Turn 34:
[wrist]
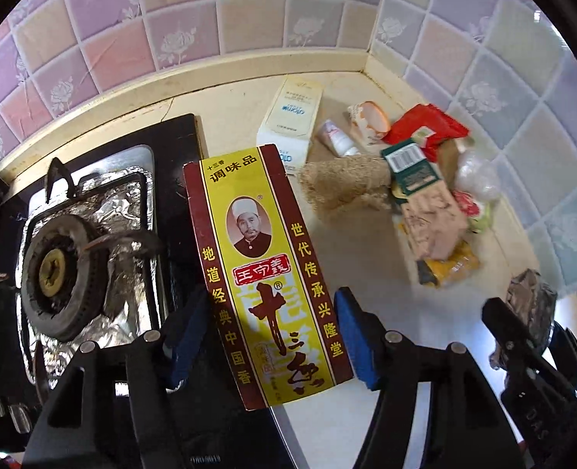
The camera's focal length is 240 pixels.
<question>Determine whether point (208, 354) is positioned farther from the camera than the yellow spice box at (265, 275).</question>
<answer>Yes</answer>
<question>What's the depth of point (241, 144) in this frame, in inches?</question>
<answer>9.7 inches</answer>
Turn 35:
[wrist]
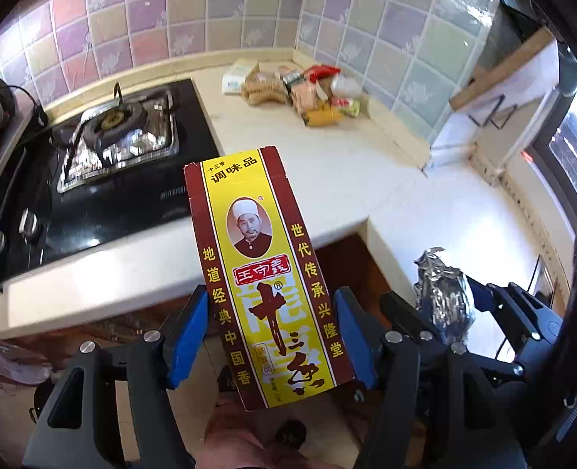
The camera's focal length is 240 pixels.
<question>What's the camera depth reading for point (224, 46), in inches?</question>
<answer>19.7 inches</answer>
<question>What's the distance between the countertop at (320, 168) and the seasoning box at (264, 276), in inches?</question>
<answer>11.3 inches</answer>
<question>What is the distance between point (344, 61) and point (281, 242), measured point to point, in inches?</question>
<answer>22.9 inches</answer>
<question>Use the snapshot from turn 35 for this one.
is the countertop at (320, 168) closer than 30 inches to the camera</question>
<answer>Yes</answer>
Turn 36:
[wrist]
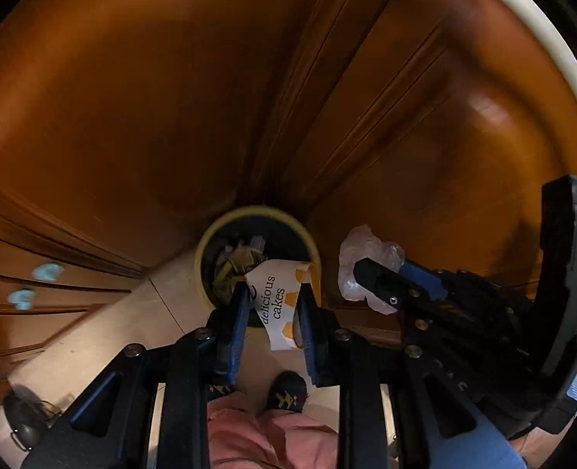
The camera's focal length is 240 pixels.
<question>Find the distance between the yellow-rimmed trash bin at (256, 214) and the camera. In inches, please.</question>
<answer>18.3 inches</answer>
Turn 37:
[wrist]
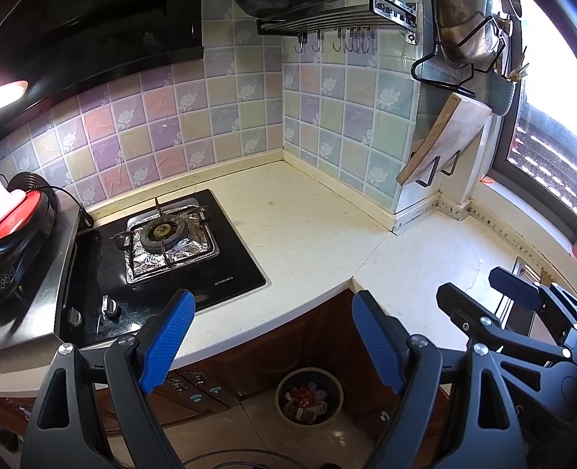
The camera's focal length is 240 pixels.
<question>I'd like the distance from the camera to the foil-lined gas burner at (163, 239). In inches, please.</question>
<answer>21.3 inches</answer>
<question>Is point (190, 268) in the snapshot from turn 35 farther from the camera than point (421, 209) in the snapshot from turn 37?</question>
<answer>No</answer>
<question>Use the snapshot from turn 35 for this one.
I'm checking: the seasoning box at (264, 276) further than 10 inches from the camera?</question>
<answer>No</answer>
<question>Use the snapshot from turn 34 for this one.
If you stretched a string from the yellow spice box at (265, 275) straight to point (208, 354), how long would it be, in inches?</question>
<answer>3.8 inches</answer>
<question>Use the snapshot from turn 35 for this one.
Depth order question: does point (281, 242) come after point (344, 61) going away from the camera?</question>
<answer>No</answer>
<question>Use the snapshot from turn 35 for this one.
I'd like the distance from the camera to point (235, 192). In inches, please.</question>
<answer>4.9 inches</answer>
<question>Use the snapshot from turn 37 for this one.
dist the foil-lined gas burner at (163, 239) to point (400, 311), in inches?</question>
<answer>22.7 inches</answer>
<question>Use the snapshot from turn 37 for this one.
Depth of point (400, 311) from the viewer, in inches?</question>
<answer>17.1 inches</answer>
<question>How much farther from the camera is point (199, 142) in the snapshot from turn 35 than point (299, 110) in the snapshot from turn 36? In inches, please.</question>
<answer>3.5 inches</answer>
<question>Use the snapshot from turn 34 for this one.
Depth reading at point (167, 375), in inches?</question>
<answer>2.4 inches</answer>
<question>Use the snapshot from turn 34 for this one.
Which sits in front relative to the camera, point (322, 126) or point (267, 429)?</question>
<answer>Point (267, 429)</answer>
